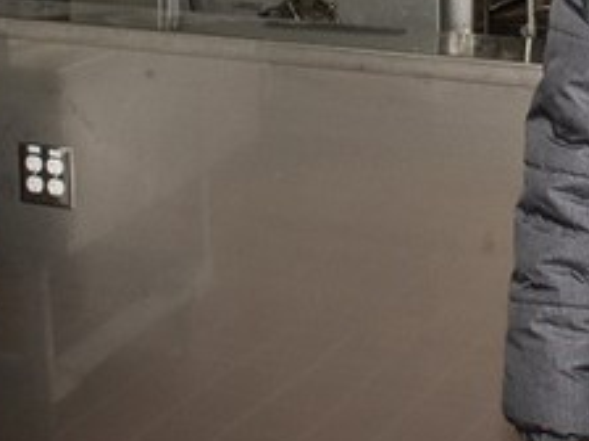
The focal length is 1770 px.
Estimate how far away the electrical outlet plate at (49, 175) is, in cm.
294.3
